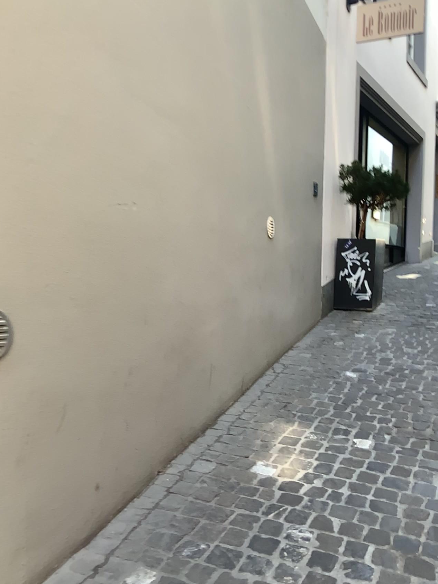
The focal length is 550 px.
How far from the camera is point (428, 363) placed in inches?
151

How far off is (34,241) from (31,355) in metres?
0.35

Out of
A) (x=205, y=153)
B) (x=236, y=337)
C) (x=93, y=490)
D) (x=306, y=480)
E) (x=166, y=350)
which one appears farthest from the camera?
(x=236, y=337)

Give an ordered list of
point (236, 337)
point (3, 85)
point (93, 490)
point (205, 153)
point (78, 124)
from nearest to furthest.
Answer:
point (3, 85), point (78, 124), point (93, 490), point (205, 153), point (236, 337)

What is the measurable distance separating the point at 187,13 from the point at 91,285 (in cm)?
147

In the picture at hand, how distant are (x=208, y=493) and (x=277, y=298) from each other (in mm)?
2053

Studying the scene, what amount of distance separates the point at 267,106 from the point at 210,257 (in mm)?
1375

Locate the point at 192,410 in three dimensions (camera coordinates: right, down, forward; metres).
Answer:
(-0.14, 0.61, 2.83)

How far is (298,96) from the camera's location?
4671mm

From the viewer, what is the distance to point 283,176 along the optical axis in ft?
14.0

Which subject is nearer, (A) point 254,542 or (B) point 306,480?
(A) point 254,542

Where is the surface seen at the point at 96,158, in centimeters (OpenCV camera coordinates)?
(-44, -48, 199)

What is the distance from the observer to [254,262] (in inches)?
143

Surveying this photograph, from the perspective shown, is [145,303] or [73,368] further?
[145,303]

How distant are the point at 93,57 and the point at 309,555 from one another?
1.88m

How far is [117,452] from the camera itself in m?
2.18

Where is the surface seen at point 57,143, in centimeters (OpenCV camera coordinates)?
(-52, -48, 179)

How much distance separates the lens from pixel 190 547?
1927mm

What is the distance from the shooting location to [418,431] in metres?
2.78

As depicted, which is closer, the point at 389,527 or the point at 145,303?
the point at 389,527

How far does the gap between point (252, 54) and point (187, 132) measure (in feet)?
3.81

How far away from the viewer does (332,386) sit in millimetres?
3503

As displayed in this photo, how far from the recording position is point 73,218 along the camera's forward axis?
6.17 ft
